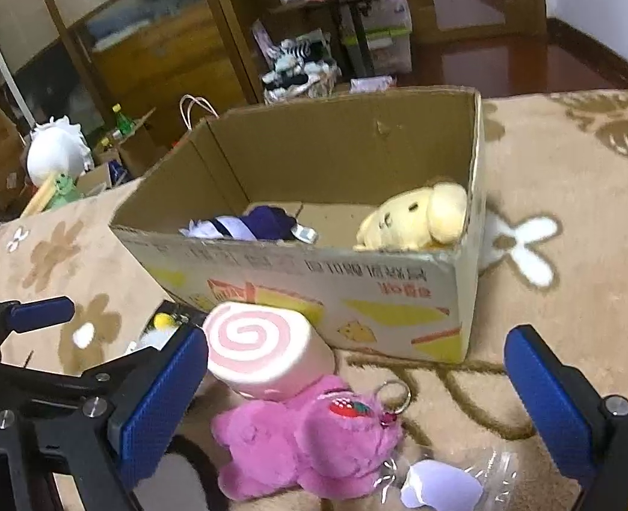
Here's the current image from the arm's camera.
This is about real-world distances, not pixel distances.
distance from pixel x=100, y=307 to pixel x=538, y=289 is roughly 42.2 centimetres
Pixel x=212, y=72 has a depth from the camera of 131.3 centimetres.
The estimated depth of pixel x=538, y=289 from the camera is 21.9 centimetres.
